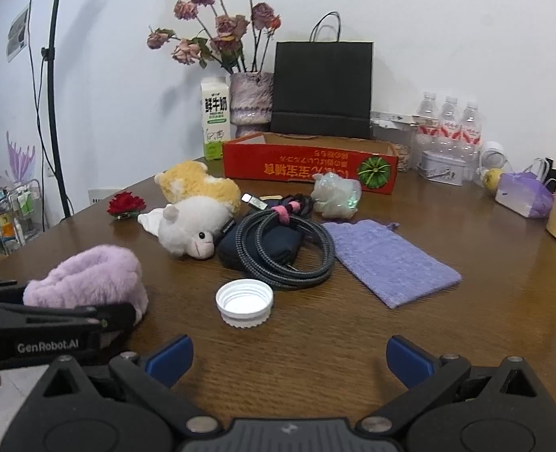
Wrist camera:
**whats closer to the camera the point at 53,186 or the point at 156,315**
The point at 156,315.

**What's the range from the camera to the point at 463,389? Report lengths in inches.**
2.6 inches.

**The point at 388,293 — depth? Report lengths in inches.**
9.0 inches.

